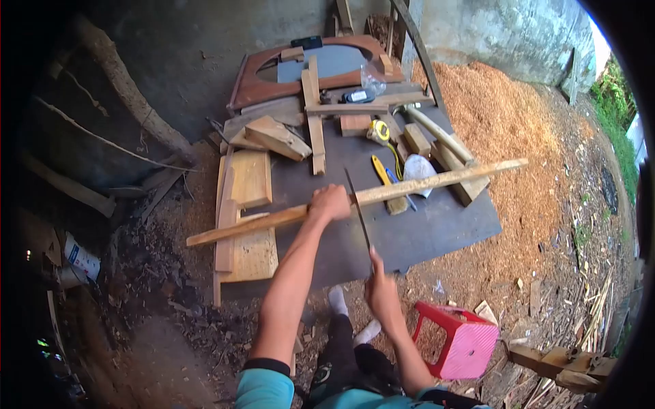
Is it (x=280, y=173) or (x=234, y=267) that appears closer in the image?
(x=234, y=267)

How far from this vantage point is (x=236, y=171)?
1.826 ft

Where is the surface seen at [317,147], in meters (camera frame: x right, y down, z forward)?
(-0.039, -0.175, 0.560)

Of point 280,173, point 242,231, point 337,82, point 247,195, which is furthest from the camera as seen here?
point 337,82

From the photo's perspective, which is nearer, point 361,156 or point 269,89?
point 361,156

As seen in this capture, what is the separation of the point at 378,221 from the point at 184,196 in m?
1.56

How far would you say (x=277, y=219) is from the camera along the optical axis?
43.7cm

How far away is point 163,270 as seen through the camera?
1.26 meters

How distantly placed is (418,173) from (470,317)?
3.209ft

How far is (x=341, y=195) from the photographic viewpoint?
423 mm

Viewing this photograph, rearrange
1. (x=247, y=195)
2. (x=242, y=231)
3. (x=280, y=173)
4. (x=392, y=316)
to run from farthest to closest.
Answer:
(x=280, y=173)
(x=247, y=195)
(x=242, y=231)
(x=392, y=316)

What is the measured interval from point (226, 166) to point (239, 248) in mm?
248

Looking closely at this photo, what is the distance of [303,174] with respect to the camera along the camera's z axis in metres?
0.57

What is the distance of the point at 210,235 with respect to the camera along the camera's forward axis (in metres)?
0.45

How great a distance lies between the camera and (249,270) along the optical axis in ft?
1.48

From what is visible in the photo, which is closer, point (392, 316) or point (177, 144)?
point (392, 316)

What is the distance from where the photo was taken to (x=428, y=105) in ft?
2.06

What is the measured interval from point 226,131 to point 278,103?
0.22 meters

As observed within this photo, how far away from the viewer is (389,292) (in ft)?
1.16

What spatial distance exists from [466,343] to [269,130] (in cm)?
108.1

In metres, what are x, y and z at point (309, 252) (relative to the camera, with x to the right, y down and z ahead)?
(-0.035, 0.065, 0.324)

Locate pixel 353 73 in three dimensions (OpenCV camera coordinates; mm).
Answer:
(86, -552, 703)

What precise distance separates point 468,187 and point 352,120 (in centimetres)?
38.6
